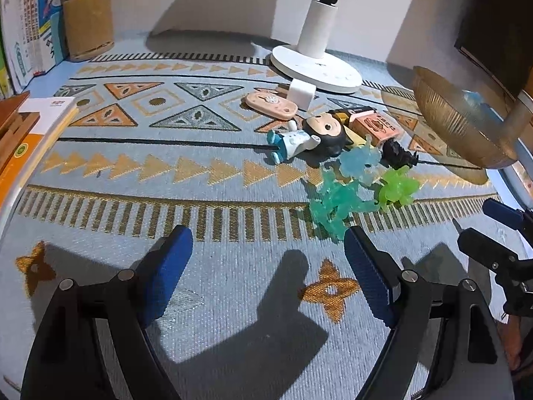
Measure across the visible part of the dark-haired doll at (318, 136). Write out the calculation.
Physical size ≈ 5.9 cm
Endpoints: (277, 146), (345, 130)
Apparent size = √((345 − 277)² + (146 − 130)²) = 70 px
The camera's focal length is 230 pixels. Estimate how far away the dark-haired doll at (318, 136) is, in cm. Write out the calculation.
Distance from the camera = focal length × physical size / apparent size = 230 × 5.9 / 70 = 19.4 cm
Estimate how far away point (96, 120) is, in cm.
18.5
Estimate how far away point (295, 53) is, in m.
0.35
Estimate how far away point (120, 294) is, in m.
0.06
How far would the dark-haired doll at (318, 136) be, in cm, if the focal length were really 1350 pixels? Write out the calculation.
Distance from the camera = focal length × physical size / apparent size = 1350 × 5.9 / 70 = 113.8 cm
